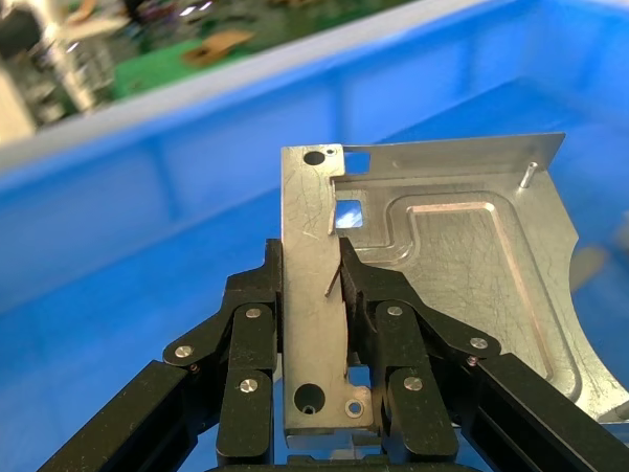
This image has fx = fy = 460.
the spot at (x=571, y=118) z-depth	14.4 inches.
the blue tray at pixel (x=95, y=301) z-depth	10.4 inches.
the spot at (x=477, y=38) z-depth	14.1 inches.
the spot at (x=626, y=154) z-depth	13.0 inches.
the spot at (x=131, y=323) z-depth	10.0 inches.
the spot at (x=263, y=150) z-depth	12.0 inches.
